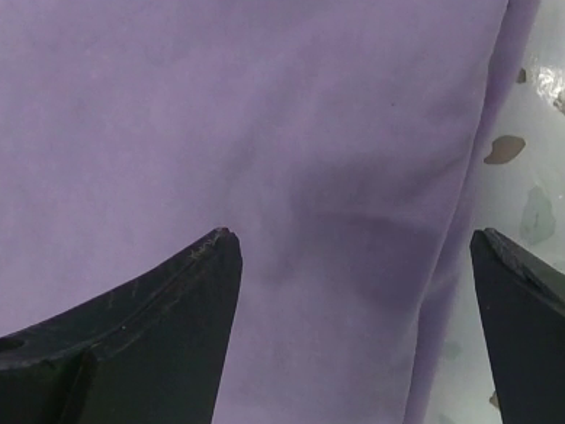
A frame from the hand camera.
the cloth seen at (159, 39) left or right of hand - Left.
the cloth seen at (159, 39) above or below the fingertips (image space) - Above.
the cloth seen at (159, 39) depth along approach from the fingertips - 7.1 cm.
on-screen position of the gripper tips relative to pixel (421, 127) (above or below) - Below.
